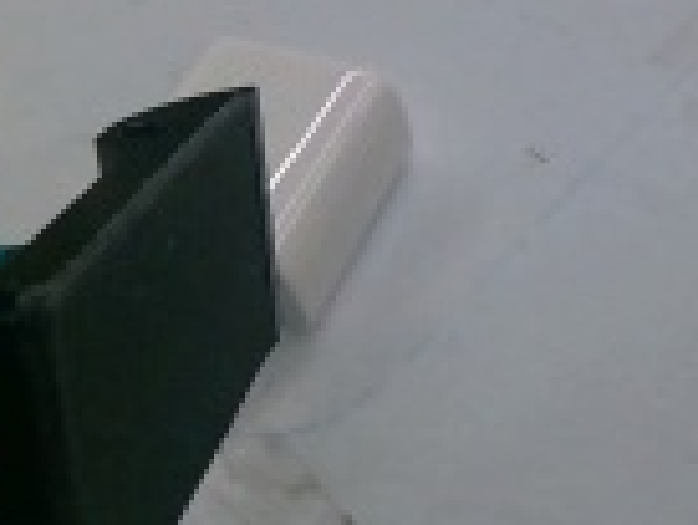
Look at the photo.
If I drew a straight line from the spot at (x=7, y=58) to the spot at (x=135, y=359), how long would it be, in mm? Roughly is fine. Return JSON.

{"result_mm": 226}

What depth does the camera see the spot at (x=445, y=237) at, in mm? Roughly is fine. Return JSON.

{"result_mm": 235}

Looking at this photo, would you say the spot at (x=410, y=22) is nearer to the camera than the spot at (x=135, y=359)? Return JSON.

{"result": false}

